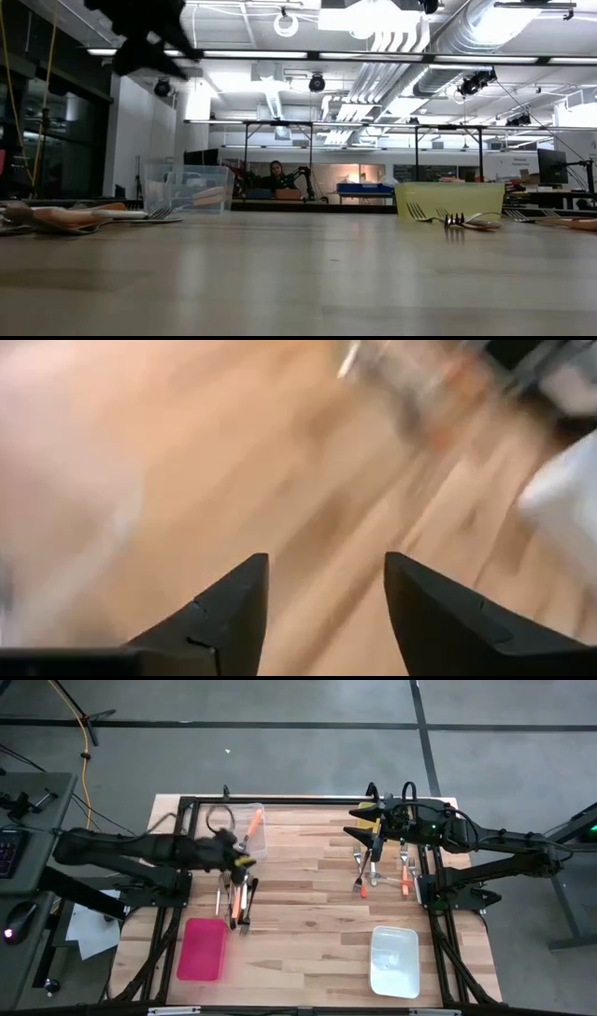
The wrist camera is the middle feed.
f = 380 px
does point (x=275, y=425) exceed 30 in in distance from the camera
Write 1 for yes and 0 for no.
0
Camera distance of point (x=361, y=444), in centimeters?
41.3 cm
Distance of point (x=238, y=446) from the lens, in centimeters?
35.3 cm
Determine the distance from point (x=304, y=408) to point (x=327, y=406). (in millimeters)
30 mm
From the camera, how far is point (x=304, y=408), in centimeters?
40.2 cm
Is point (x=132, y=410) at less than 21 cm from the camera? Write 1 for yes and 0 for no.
0
